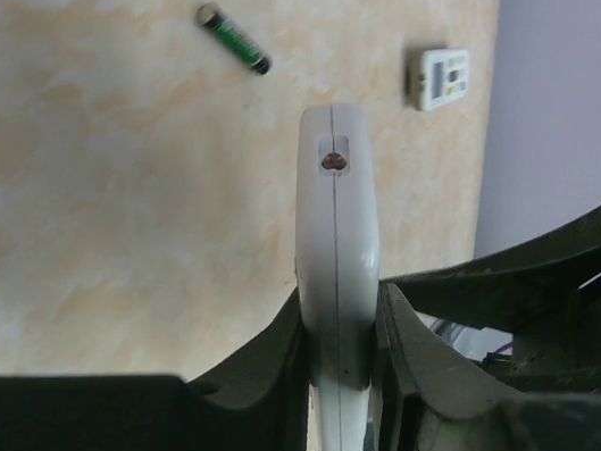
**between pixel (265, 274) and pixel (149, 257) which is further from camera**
pixel (265, 274)

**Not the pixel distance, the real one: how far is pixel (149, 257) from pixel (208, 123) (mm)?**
~64 mm

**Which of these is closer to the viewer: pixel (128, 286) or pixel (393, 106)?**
pixel (128, 286)

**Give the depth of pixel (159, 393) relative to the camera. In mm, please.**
~37 mm

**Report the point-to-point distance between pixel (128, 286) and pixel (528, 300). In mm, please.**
~170 mm

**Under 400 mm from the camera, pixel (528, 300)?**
yes

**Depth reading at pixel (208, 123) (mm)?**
~222 mm

